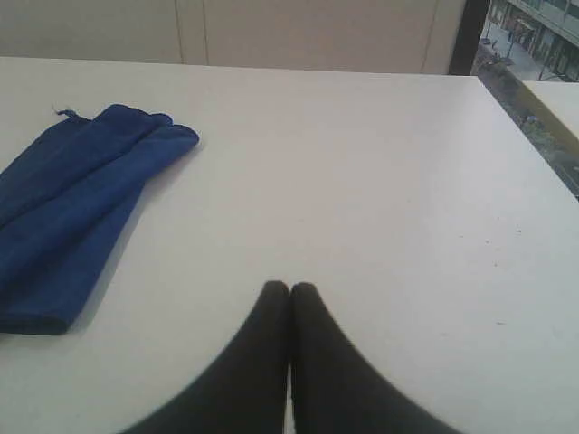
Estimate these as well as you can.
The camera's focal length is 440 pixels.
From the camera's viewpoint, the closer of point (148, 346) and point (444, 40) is point (148, 346).
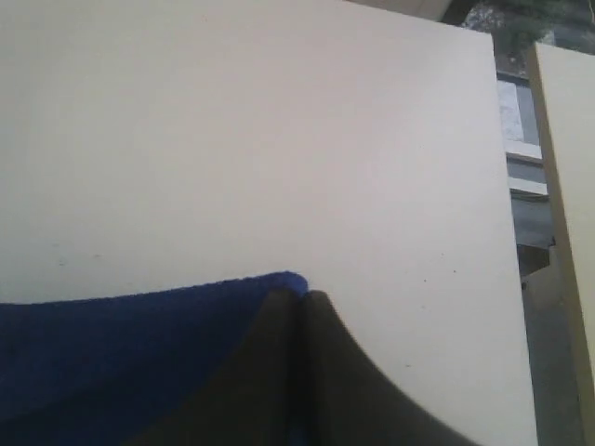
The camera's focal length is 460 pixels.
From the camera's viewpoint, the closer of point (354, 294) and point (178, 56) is point (354, 294).
